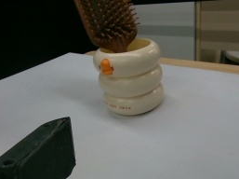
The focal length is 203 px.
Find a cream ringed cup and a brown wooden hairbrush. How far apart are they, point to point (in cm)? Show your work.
Cream ringed cup: pixel (129, 83), depth ≈ 28.7 cm
Brown wooden hairbrush: pixel (106, 22), depth ≈ 29.0 cm
Offset in the image plane ≈ 9.4 cm
Depth offset = 29.0 - 28.7 = 0.3 cm
Distance = sqrt(offset in the image plane^2 + depth offset^2) = sqrt(9.4^2 + 0.3^2) = 9.4 cm
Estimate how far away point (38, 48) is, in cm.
106.9
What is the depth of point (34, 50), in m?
1.05
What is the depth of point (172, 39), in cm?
157.0
